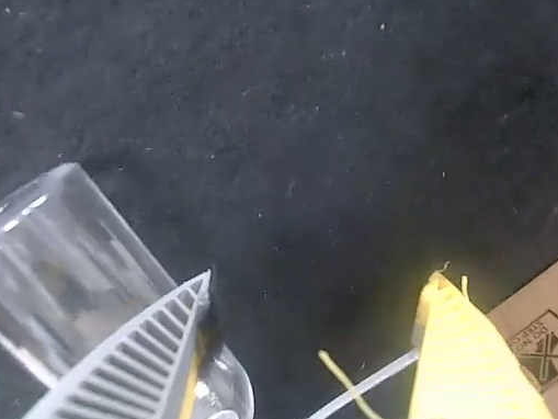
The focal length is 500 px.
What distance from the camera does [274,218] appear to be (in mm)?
153

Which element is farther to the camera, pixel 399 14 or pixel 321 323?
pixel 321 323

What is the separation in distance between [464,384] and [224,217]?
0.08m

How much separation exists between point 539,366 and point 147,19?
5.70 inches

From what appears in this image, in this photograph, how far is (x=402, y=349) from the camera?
0.17m

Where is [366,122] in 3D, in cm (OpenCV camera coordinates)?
(2.6, -2.5, 14.6)

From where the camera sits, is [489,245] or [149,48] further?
[489,245]

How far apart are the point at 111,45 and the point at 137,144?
27mm

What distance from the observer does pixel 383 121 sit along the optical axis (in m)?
0.15

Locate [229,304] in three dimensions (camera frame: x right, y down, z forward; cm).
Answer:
(-1.6, 3.1, 16.1)

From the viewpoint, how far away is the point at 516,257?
165 millimetres

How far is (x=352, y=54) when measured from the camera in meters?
0.14

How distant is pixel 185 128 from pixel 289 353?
3.26 inches

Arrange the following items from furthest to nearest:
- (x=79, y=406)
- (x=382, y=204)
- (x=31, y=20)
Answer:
(x=382, y=204) → (x=31, y=20) → (x=79, y=406)

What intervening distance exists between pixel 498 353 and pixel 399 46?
0.09m

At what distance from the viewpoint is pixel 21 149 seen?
13.9 centimetres

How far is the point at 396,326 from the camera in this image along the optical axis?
17.0 cm

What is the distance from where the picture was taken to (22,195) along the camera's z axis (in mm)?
133

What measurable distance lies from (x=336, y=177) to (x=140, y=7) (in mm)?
71

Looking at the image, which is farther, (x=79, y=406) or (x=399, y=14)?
(x=399, y=14)

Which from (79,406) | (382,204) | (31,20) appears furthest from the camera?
(382,204)

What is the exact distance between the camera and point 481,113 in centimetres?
14.9

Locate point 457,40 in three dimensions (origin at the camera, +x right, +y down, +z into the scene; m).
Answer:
(0.050, -0.047, 0.141)
